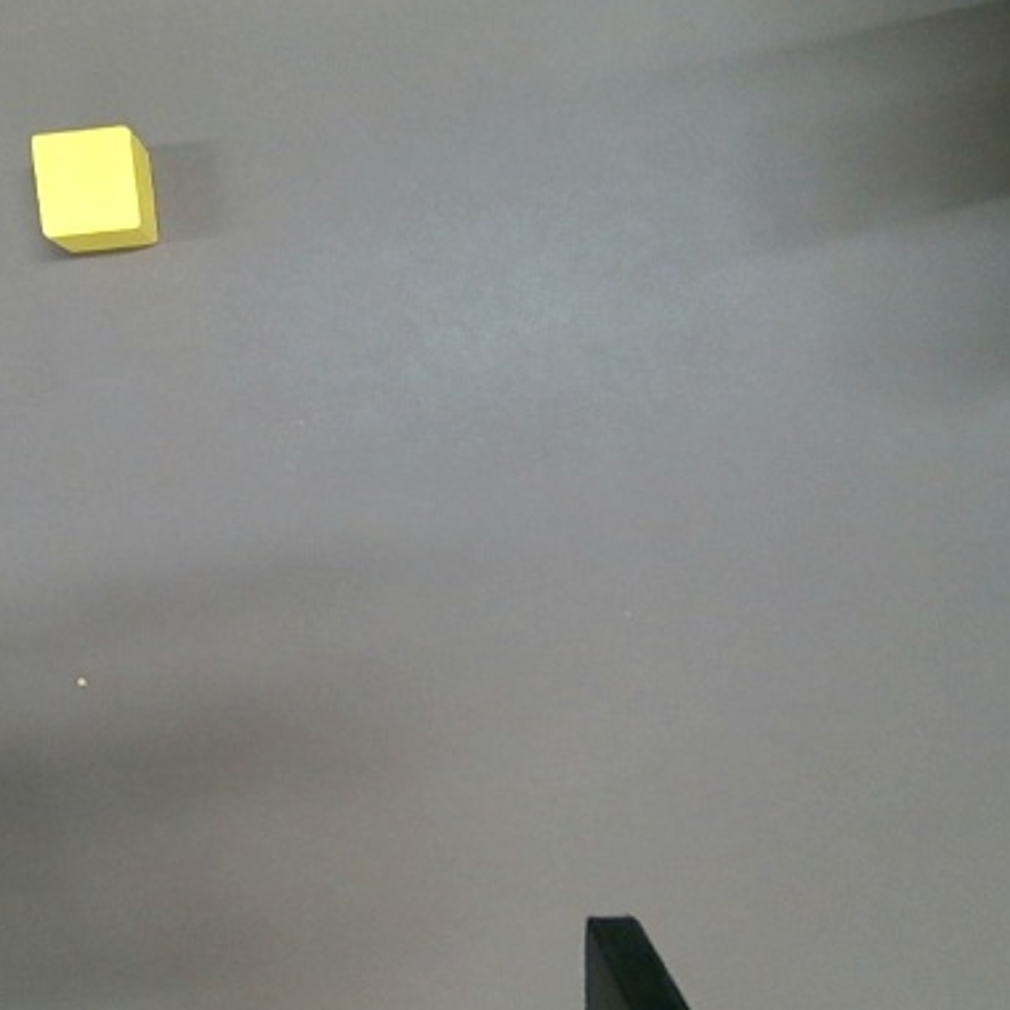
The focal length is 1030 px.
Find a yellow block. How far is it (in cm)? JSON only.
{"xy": [94, 174], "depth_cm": 50.1}
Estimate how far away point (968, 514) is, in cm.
57.1
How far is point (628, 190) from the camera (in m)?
0.551
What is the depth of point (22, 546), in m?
0.581
